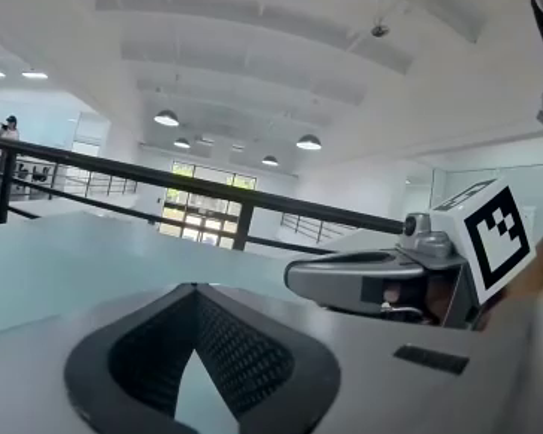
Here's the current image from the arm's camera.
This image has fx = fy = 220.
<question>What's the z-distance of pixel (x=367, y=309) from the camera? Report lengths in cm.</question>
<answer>18.7 cm</answer>
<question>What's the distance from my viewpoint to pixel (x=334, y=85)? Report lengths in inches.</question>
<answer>168.0 in</answer>
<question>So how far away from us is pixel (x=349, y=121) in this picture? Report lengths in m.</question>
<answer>5.427 m</answer>
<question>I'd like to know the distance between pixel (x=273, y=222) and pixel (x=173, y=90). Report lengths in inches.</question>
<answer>206.5 in</answer>
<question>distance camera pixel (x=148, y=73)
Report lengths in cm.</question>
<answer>397.0 cm</answer>
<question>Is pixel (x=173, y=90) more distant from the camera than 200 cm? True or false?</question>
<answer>True</answer>
